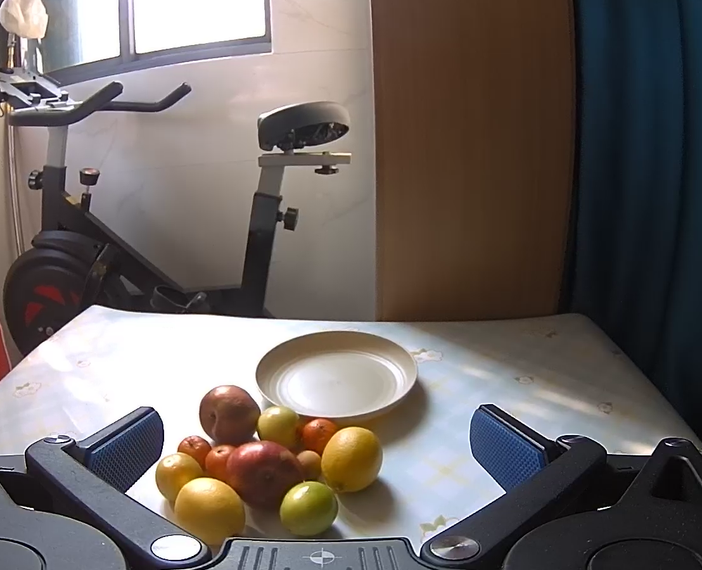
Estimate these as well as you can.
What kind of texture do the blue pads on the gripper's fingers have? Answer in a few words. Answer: A fine, bumpy grid texture
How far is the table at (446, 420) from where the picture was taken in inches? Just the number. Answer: 19.7
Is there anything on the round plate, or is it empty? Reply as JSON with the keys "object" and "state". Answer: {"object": "plate", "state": "empty"}
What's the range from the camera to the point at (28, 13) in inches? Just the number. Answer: 42.6
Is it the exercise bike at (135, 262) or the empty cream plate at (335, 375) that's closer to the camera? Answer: empty cream plate
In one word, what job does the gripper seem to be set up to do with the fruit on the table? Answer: Sorting
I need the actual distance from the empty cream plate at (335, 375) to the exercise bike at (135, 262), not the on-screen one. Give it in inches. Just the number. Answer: 29.4
